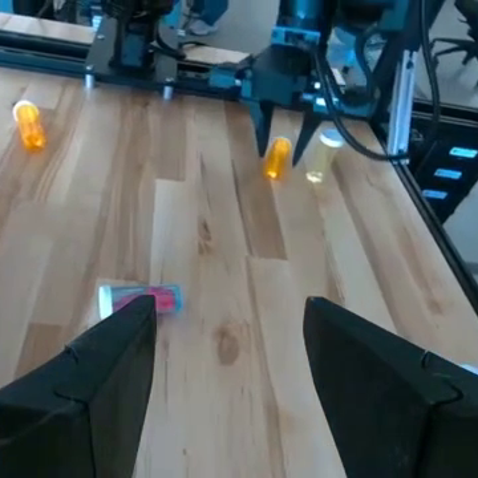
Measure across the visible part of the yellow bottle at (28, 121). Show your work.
Actual size: about 6.0 cm
Opposite edges: (22, 101), (38, 151)
Size in the image = sqrt((38 - 22)^2 + (151 - 101)^2) = 52 px
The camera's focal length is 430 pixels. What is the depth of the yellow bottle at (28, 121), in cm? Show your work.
Depth = focal length * actual size / size in the image = 430 * 6.0 / 52 = 49.6 cm
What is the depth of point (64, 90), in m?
0.572
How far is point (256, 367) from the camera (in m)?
0.337
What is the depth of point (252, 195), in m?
0.486
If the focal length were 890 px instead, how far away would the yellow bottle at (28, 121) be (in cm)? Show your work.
Depth = focal length * actual size / size in the image = 890 * 6.0 / 52 = 102.7 cm
